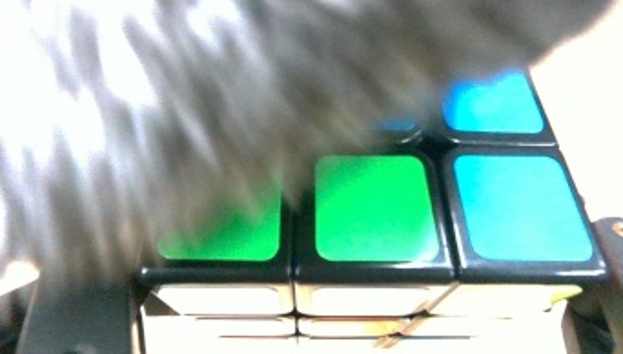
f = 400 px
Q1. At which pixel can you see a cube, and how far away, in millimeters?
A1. (379, 214), 66 millimetres

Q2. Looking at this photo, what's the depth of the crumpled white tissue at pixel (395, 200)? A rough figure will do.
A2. crumpled white tissue not found

